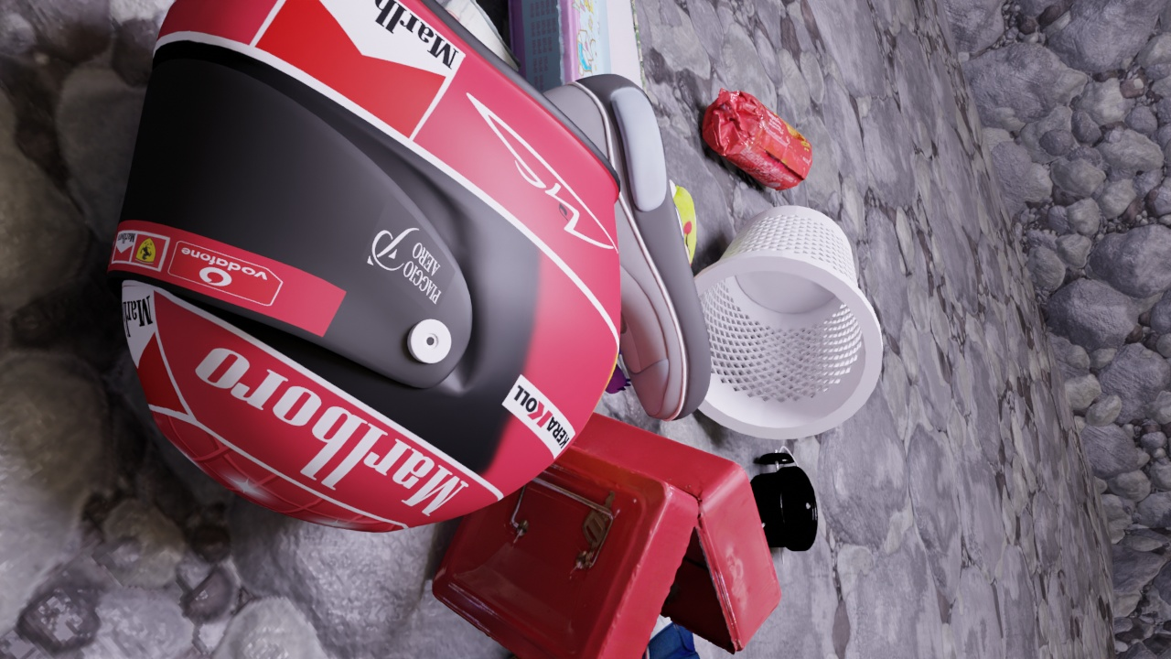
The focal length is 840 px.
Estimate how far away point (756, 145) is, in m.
0.959
